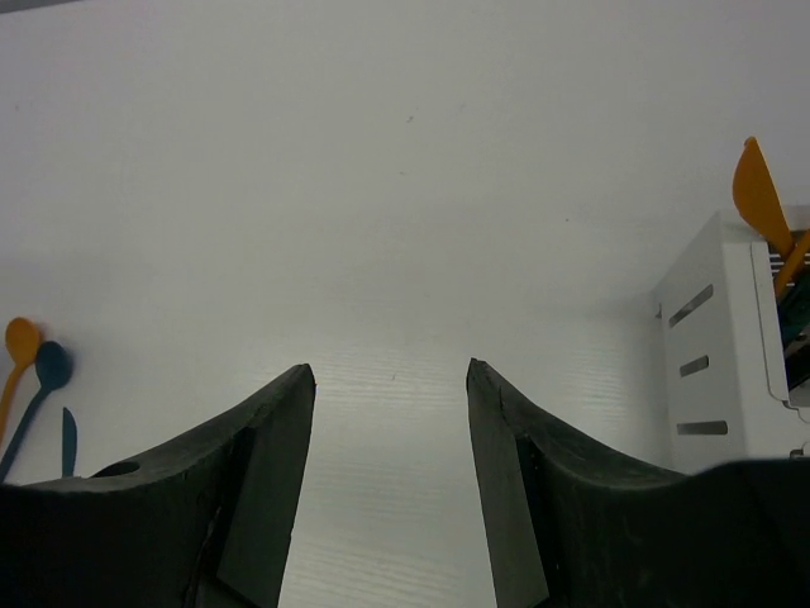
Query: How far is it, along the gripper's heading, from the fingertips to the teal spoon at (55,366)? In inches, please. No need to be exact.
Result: About 6 in.
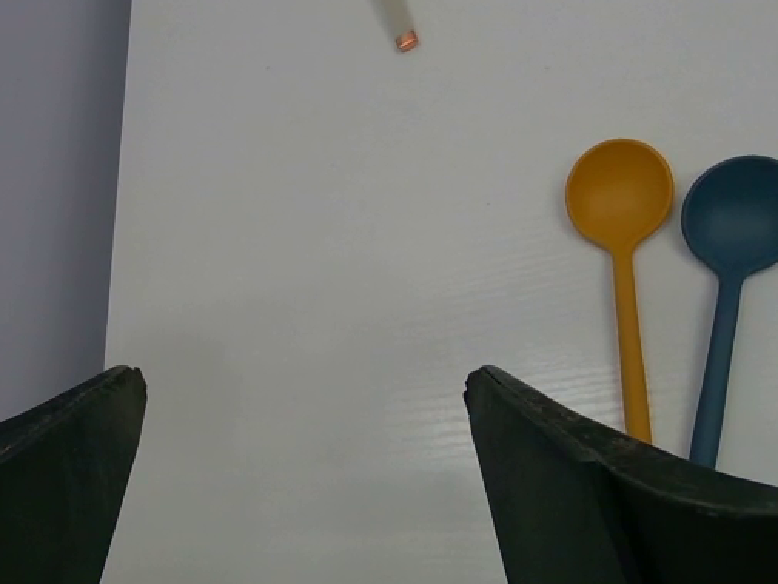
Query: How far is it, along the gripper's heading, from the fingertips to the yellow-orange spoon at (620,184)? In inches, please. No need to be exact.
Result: About 5 in.
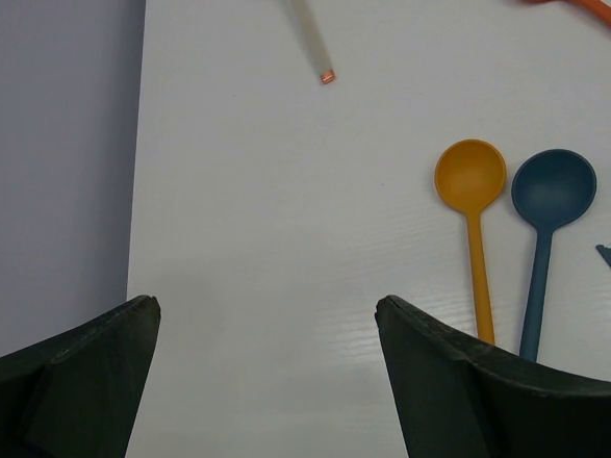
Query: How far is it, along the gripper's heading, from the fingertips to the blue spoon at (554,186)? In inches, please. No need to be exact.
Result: About 4 in.
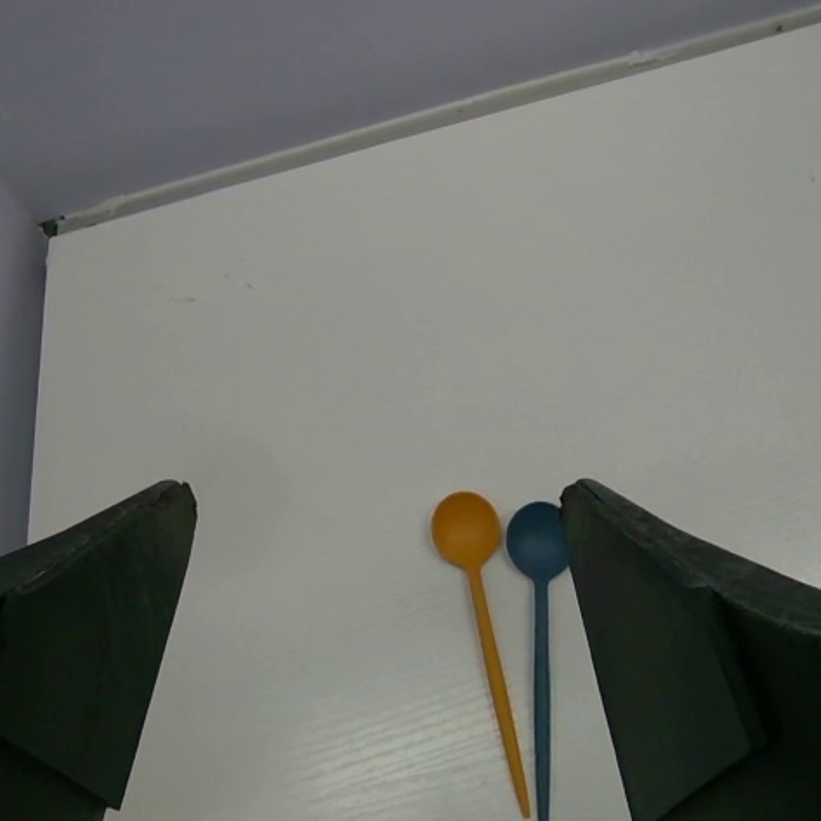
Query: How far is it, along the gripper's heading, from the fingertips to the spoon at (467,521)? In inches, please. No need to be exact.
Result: About 5 in.
